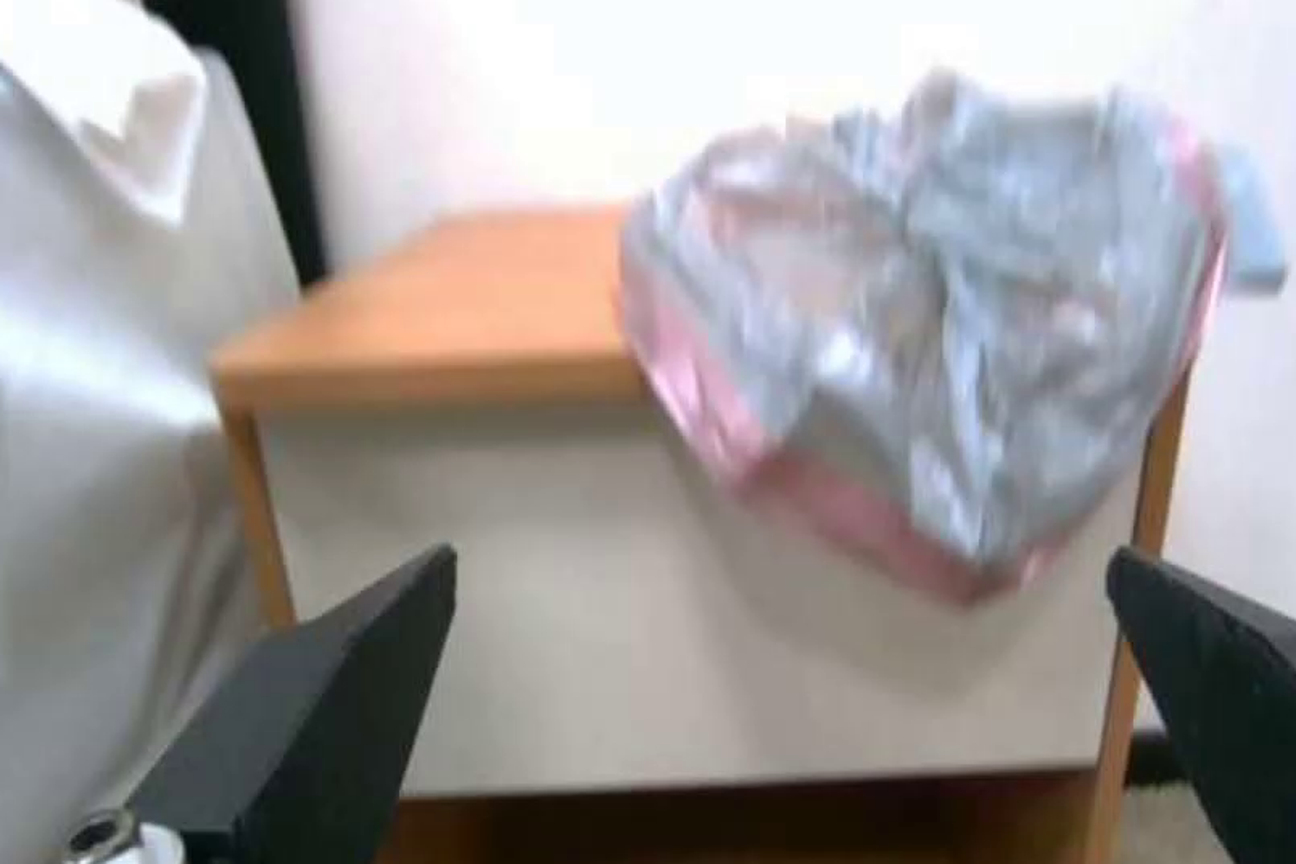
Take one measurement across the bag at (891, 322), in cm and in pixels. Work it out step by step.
Real size ≈ 17.4 cm
Edge pixels: (792, 506), (1012, 100)
Size in pixels = √((1012 - 792)² + (506 - 100)²) = 462 px
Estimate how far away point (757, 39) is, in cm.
56.8
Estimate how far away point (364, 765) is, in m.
0.097
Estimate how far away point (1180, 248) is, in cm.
25.6
